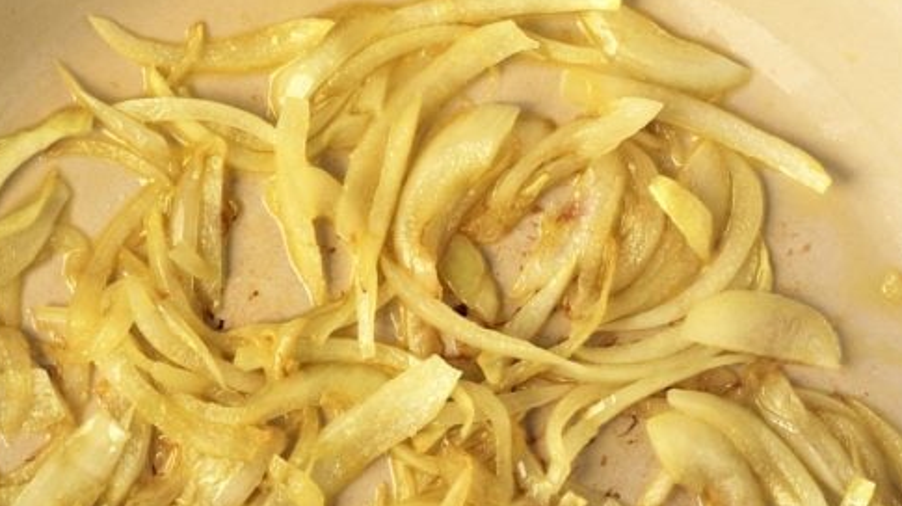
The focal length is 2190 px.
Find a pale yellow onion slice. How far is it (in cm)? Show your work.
Position in the image: (703, 125)
Edges: (566, 73), (828, 175)
Apparent size = sqrt((828 - 566)^2 + (175 - 73)^2) = 281 px
Actual size ≈ 6.6 cm
Depth = focal length * actual size / apparent size = 2190 * 6.6 / 281 = 51.4 cm
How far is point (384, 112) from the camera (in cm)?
50.9
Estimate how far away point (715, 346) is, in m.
0.51
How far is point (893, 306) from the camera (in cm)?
51.6
